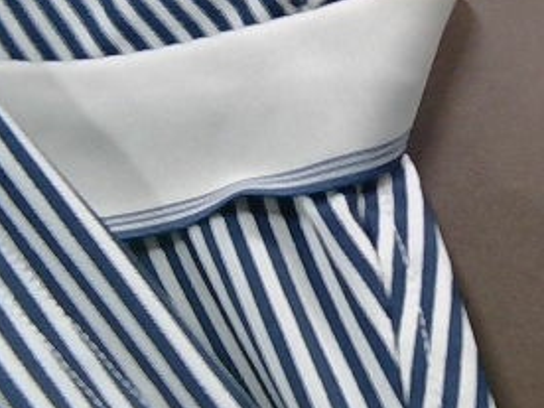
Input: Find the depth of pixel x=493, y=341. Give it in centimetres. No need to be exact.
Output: around 19 centimetres
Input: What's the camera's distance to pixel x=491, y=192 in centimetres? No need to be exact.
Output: around 19 centimetres
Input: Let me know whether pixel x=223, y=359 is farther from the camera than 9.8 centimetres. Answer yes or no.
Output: yes
